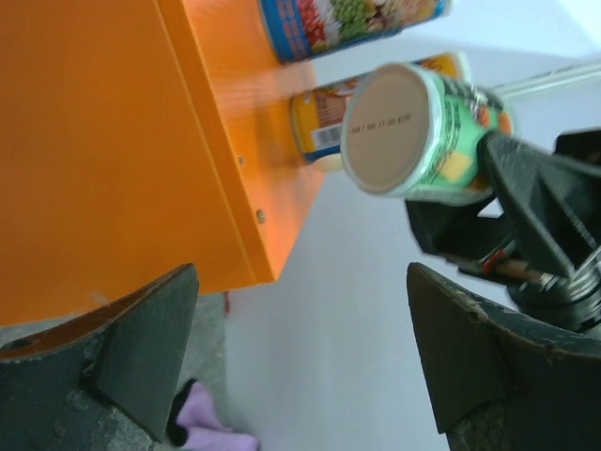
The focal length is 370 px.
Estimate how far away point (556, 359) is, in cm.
6.0
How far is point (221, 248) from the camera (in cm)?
20.2
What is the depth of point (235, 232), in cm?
19.7
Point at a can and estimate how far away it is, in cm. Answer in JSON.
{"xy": [416, 122], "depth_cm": 16.7}
